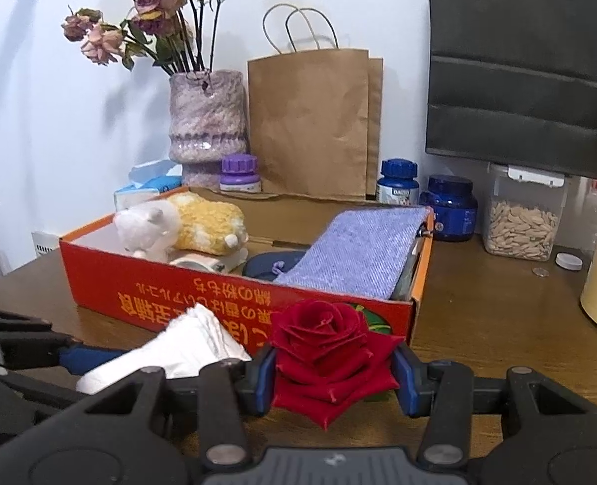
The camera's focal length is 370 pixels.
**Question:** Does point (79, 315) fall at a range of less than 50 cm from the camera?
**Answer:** yes

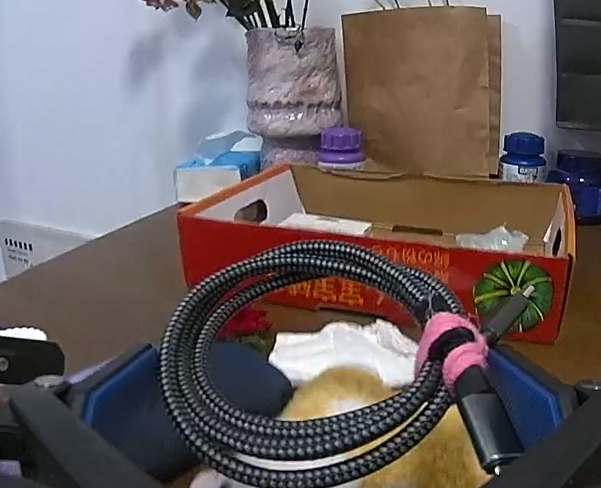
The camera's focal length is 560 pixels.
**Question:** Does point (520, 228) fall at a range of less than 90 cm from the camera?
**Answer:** yes

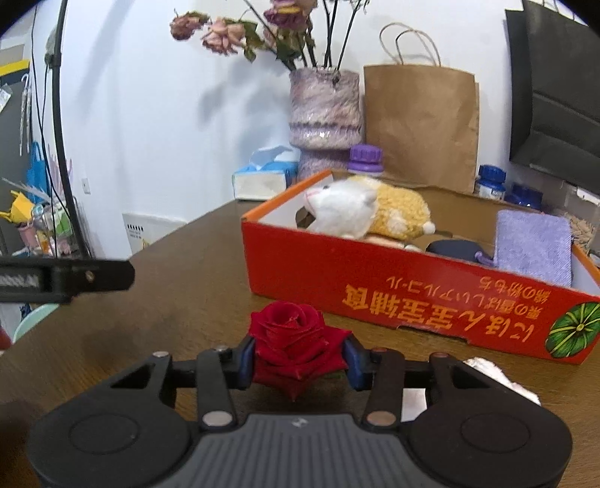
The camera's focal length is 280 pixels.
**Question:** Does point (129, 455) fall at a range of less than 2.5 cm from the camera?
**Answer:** no

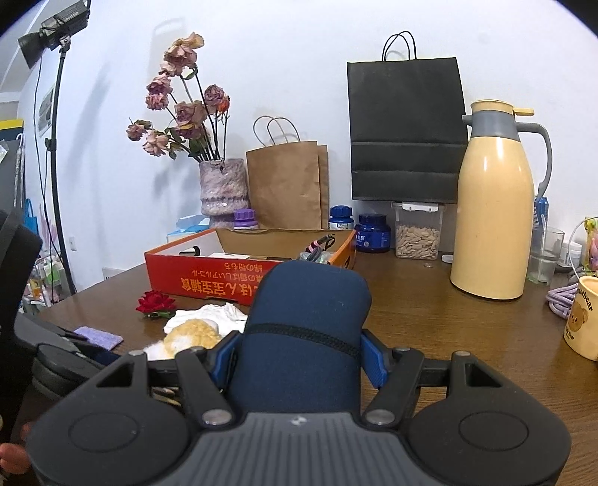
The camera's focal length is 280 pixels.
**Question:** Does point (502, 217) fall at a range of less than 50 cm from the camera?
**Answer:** yes

